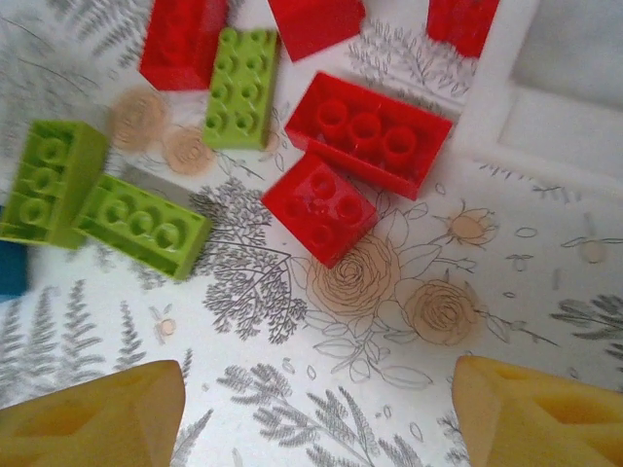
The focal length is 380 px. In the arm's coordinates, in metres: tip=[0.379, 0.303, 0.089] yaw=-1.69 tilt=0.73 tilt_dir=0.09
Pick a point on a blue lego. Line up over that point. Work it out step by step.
Blue lego: at (14, 258)
Going straight down, the gripper lands at: (348, 361)
Offset right in the image ≈ -0.169 m
Offset up in the image ≈ 0.052 m
Image right, in the arm's axes = (cos(yaw), sin(yaw)) = (cos(-1.69), sin(-1.69)) = (-0.119, -0.993)
Image up, in the arm's axes = (-sin(yaw), cos(yaw)) = (0.993, -0.119)
Move = offset right × image right + offset up × image up = -0.169 × (-0.119, -0.993) + 0.052 × (0.993, -0.119) = (0.072, 0.162) m
New position = tip + move = (0.379, 0.303) + (0.072, 0.162) = (0.451, 0.465) m
Distance to move = √(0.072² + 0.162²) = 0.177 m
Already lined up (within 0.02 m)? 0.177 ≥ 0.02, so no
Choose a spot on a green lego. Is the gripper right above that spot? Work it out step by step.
Green lego: at (247, 55)
Going straight down, the gripper lands at: (348, 361)
Offset right in the image ≈ -0.043 m
Offset up in the image ≈ 0.149 m
Image right, in the arm's axes = (cos(yaw), sin(yaw)) = (cos(-1.69), sin(-1.69)) = (-0.119, -0.993)
Image up, in the arm's axes = (-sin(yaw), cos(yaw)) = (0.993, -0.119)
Move = offset right × image right + offset up × image up = -0.043 × (-0.119, -0.993) + 0.149 × (0.993, -0.119) = (0.153, 0.025) m
New position = tip + move = (0.379, 0.303) + (0.153, 0.025) = (0.532, 0.328) m
Distance to move = √(0.153² + 0.025²) = 0.155 m
Lined up (within 0.02 m)? 0.155 ≥ 0.02, so no
